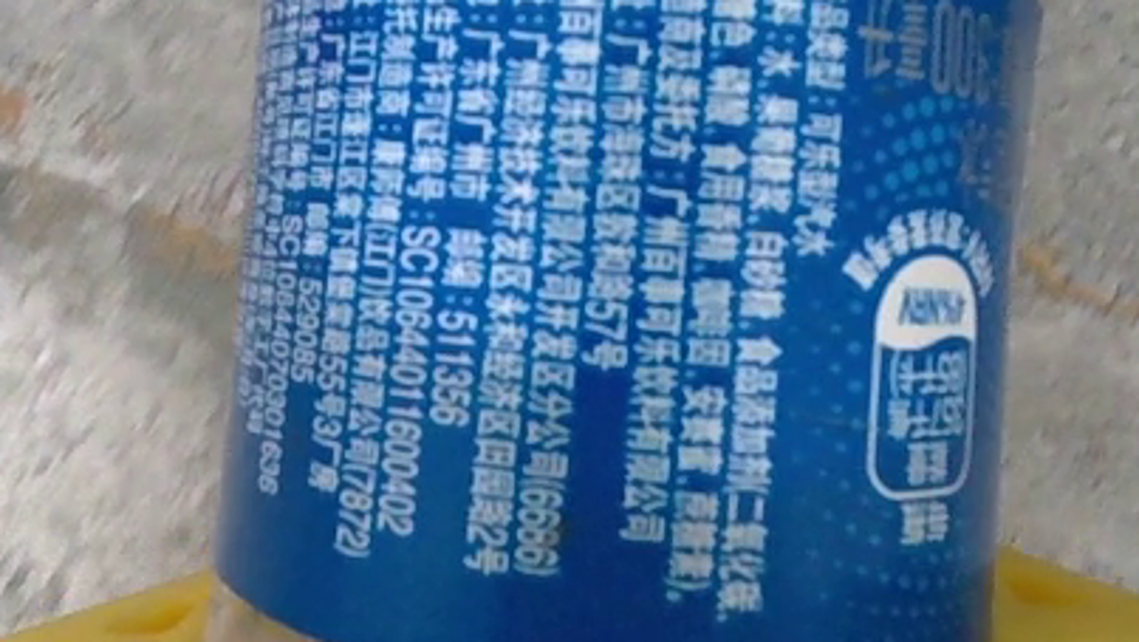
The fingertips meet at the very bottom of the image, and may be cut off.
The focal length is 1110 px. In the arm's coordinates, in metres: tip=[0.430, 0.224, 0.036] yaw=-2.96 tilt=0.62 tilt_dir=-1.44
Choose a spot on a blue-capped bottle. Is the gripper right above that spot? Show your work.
Blue-capped bottle: at (611, 518)
Going straight down, the gripper lands at: (587, 611)
Gap right in the image: about 0.000 m
Gap up in the image: about 0.012 m
Image right, in the arm's axes = (cos(yaw), sin(yaw)) = (cos(-2.96), sin(-2.96)) = (-0.984, -0.181)
Image up, in the arm's axes = (-sin(yaw), cos(yaw)) = (0.181, -0.984)
Move = gap right * image right + gap up * image up = 0.000 * (-0.984, -0.181) + 0.012 * (0.181, -0.984) = (0.002, -0.012) m
Goal = tip + move = (0.430, 0.224) + (0.002, -0.012) = (0.432, 0.212) m
Distance to move = sqrt(0.002^2 + (-0.012)^2) = 0.012 m
Lined up (within 0.02 m)? 0.012 < 0.02, so yes
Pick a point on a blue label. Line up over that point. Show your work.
Blue label: at (637, 193)
Going straight down, the gripper lands at: (587, 611)
Gap right in the image: about 0.001 m
Gap up in the image: about 0.029 m
Image right, in the arm's axes = (cos(yaw), sin(yaw)) = (cos(-2.96), sin(-2.96)) = (-0.984, -0.181)
Image up, in the arm's axes = (-sin(yaw), cos(yaw)) = (0.181, -0.984)
Move = gap right * image right + gap up * image up = 0.001 * (-0.984, -0.181) + 0.029 * (0.181, -0.984) = (0.004, -0.029) m
Goal = tip + move = (0.430, 0.224) + (0.004, -0.029) = (0.434, 0.195) m
Distance to move = sqrt(0.004^2 + (-0.029)^2) = 0.029 m
Lined up before moving (within 0.02 m)? 0.029 >= 0.02, so no
